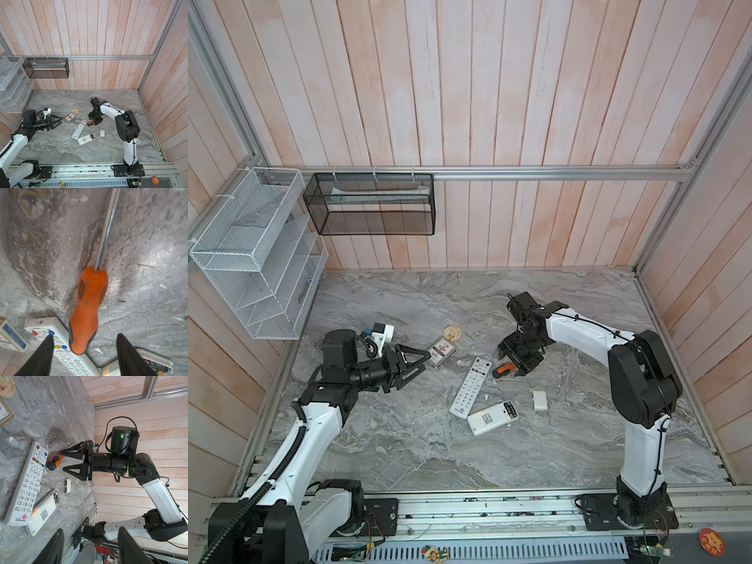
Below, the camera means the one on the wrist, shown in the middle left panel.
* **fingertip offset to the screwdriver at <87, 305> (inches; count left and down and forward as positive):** -0.1, -1.4, 0.1
